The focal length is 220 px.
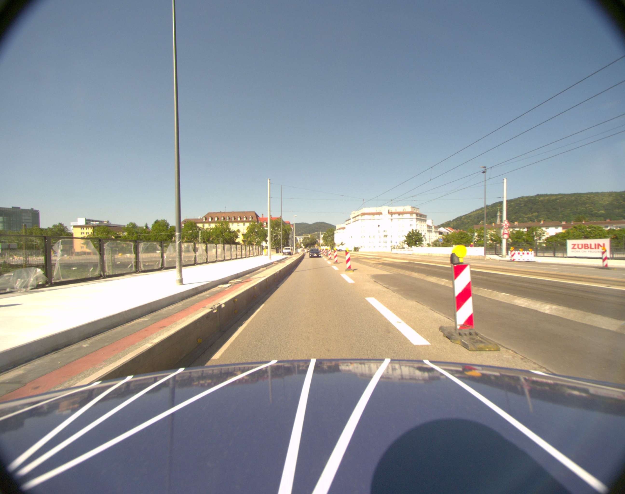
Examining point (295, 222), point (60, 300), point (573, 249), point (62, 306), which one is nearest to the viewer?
point (62, 306)

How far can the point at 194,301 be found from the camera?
299 inches

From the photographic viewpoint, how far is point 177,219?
27.6 ft

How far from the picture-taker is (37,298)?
263 inches

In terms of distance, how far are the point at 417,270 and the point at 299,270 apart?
7.79m

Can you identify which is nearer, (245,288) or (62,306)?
(62,306)

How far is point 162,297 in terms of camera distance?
7.14 meters

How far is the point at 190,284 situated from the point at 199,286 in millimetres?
385

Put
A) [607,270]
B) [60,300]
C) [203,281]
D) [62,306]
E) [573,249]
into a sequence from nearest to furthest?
[62,306] < [60,300] < [203,281] < [607,270] < [573,249]

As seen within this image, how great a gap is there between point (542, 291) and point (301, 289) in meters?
7.67

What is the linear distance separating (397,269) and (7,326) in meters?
14.2

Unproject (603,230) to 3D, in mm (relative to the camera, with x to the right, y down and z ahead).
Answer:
(104810, -6705, 79378)

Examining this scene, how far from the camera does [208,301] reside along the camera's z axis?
760 cm

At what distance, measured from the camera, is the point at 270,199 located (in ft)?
86.3

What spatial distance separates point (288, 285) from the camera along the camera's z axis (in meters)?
9.71

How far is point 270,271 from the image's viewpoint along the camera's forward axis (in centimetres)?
1562

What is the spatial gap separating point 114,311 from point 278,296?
4355mm

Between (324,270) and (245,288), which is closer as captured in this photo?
(245,288)

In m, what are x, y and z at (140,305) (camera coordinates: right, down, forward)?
(-4.91, 1.58, 6.21)

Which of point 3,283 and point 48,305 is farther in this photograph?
point 3,283

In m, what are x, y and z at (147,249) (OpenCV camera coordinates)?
(-9.68, 0.01, 12.79)

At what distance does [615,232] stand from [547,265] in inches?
4335

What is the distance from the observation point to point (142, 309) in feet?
19.0
